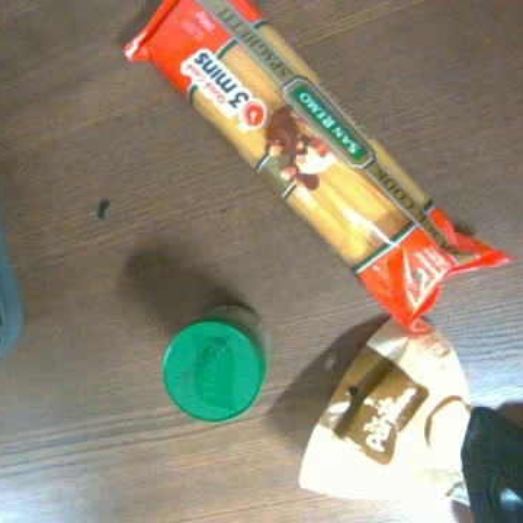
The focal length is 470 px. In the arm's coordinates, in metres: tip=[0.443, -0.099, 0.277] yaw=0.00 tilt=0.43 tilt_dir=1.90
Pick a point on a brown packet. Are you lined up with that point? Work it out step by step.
Brown packet: at (382, 451)
Where the gripper would land: (276, 296)
Offset right in the image ≈ 0.078 m
Offset up in the image ≈ -0.105 m
Image right, in the arm's axes = (cos(yaw), sin(yaw)) = (cos(0.00), sin(0.00)) = (1.000, 0.000)
Image up, in the arm's axes = (-sin(yaw), cos(yaw)) = (0.000, 1.000)
Move = offset right × image right + offset up × image up = 0.078 × (1.000, 0.000) + (-0.105) × (0.000, 1.000) = (0.078, -0.105) m
Target = tip + move = (0.443, -0.099) + (0.078, -0.105) = (0.521, -0.204) m
Length of the move = √(0.078² + (-0.105)²) = 0.131 m
Lined up (within 0.02 m)? 0.131 ≥ 0.02, so no
